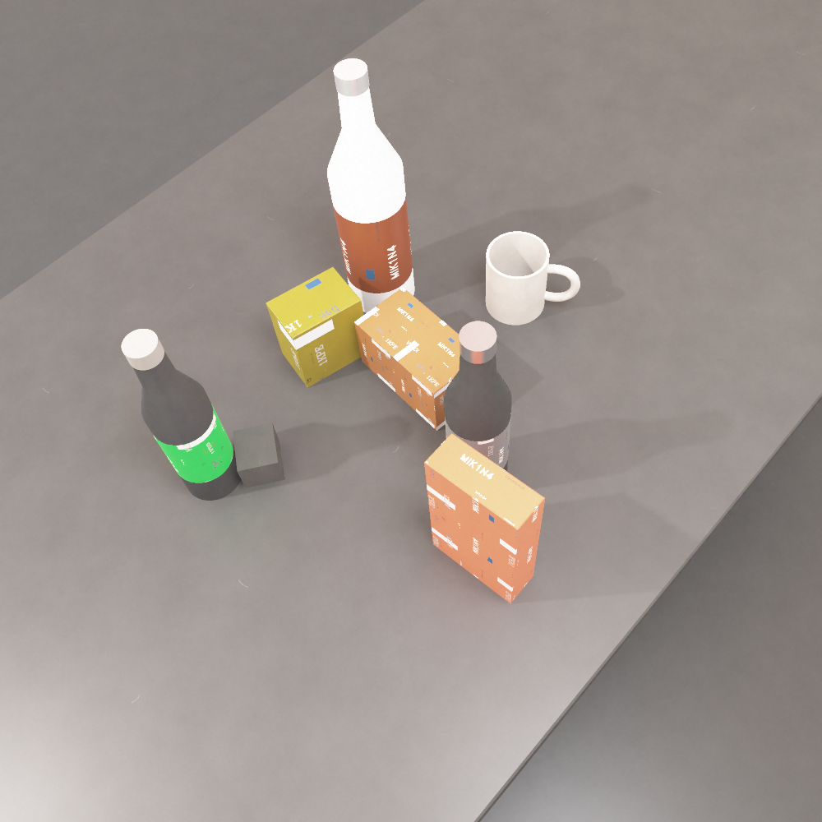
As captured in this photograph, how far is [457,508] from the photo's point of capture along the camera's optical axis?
0.713 m

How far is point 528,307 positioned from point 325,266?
0.842 feet

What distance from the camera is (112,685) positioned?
782 millimetres

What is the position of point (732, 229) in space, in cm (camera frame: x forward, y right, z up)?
(102.0, 38.4, 21.6)

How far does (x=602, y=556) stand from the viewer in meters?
0.816

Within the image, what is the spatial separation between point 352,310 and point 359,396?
99mm

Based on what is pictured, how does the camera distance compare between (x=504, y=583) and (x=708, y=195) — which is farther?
(x=708, y=195)

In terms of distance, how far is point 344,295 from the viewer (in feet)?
2.909

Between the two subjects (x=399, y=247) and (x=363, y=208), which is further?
(x=399, y=247)

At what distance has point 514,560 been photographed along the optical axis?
707 millimetres

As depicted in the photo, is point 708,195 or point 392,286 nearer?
point 392,286

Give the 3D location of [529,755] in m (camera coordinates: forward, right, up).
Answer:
(0.728, 0.101, -0.293)

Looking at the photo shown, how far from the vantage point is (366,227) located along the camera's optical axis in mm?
865

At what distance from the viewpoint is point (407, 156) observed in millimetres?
1124

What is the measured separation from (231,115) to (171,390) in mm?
1622

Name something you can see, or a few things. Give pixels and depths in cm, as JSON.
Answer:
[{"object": "bottle", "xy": [479, 396], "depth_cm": 71.8}]

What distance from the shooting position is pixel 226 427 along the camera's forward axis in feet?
3.020

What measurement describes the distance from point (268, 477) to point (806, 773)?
96.9 centimetres
